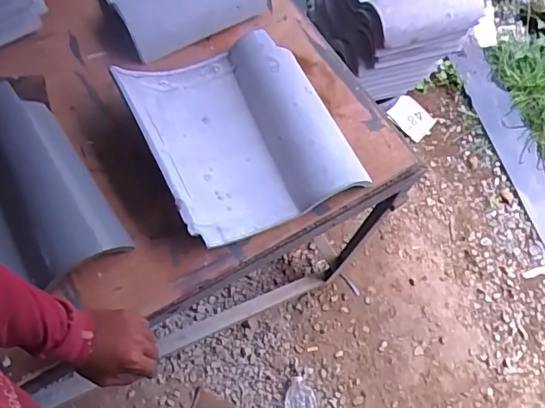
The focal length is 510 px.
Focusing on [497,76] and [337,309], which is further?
[497,76]

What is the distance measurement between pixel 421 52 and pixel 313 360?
35.18 inches

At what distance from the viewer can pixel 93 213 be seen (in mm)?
762

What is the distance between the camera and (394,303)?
157.6 centimetres

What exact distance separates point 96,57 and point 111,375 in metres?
0.522

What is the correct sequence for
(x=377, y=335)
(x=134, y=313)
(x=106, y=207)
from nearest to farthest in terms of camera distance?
(x=134, y=313) < (x=106, y=207) < (x=377, y=335)

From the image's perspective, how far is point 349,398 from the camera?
4.708 ft

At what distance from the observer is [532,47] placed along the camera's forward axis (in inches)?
79.47

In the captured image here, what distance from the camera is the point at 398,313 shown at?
1.561 m

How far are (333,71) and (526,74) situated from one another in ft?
4.493

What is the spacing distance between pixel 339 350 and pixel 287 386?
0.611ft

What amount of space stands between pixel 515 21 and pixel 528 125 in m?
0.547

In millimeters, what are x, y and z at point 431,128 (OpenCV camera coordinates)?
(580, -275, 1869)

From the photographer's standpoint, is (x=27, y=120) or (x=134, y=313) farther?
(x=27, y=120)

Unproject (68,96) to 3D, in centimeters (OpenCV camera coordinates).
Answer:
(-35.6, -18.7, 89.5)

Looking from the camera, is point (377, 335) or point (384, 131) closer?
point (384, 131)

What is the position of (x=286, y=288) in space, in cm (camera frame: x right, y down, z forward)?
(4.0, 23.6, 143.4)

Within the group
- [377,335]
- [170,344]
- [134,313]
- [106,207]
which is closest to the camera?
[134,313]

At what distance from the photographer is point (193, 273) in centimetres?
75.3

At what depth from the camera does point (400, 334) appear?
1.534 metres

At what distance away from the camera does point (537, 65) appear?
77.98 inches

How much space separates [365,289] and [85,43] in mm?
1074

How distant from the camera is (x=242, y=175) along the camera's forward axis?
2.704 ft
